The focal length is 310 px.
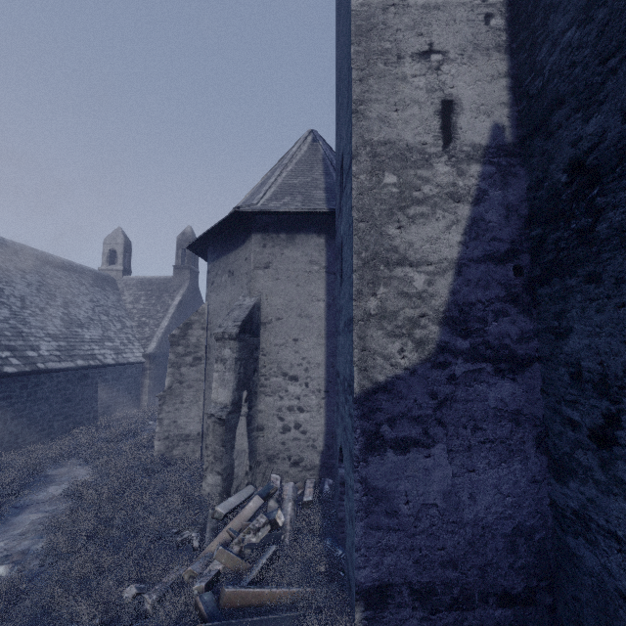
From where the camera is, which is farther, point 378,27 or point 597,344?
point 378,27

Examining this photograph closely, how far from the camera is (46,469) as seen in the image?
30.5 ft

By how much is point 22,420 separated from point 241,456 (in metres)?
8.26

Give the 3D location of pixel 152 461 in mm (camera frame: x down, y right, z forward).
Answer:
(4409, -4787, 9312)

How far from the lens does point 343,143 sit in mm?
5785

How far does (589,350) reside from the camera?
3361 mm

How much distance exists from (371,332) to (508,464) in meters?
2.37

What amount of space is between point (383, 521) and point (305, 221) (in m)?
7.10

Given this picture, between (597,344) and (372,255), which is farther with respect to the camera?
(372,255)

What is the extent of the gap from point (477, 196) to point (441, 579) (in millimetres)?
4951

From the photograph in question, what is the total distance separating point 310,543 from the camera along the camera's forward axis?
5234 mm

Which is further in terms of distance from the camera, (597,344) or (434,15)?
(434,15)

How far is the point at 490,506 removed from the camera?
12.7ft

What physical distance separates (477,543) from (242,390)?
5.37 m

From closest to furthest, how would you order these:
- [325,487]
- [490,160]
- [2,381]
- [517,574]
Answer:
[517,574] → [490,160] → [325,487] → [2,381]

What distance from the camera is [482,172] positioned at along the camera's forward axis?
444 centimetres

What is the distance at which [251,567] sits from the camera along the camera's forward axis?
490 centimetres

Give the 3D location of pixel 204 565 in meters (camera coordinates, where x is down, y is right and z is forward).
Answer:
(3.87, -1.66, 4.80)

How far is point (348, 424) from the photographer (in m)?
4.57

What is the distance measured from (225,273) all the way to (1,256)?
12.9 metres

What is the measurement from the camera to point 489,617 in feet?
12.2

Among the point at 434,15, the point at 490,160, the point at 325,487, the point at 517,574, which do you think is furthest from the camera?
the point at 325,487

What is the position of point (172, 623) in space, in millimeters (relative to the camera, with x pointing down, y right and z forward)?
(3905, -1765, 3936)
